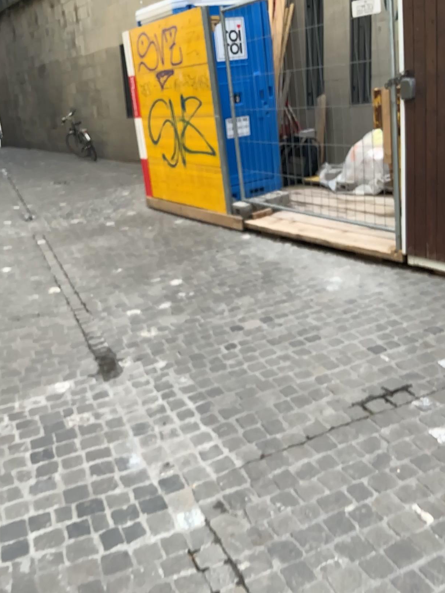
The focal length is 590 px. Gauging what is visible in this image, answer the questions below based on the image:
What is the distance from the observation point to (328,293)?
158 inches

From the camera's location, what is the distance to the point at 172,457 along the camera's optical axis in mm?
2510

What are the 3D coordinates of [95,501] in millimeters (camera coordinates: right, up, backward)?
(-489, -791, -2289)

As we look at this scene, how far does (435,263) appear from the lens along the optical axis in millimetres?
4107

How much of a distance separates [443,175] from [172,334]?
2.01 metres

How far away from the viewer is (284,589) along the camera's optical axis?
6.01 ft

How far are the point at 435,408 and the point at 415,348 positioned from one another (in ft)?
1.93

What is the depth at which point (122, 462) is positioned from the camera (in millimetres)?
2503

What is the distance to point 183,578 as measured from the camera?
1908 mm

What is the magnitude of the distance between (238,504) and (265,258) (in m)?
2.92

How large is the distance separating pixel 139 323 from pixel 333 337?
1.32 m

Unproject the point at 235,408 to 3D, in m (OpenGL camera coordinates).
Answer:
(0.06, -0.53, -2.82)

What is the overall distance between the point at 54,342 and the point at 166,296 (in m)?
0.92

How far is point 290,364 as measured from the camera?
315 centimetres

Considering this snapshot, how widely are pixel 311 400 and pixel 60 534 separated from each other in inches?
49.6

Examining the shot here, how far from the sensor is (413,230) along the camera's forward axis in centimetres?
415

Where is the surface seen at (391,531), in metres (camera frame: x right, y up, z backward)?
(0.56, -0.78, -1.98)

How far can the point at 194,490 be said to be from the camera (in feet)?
7.55
